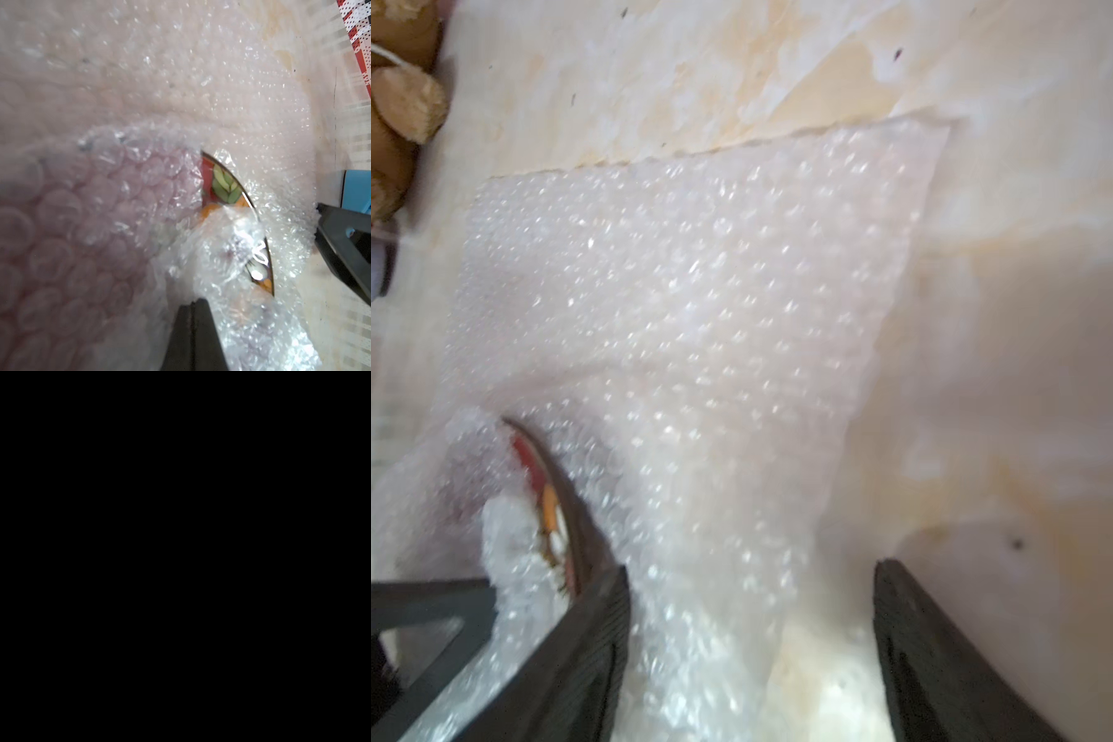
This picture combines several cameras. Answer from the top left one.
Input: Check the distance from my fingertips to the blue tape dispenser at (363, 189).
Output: 0.336 m
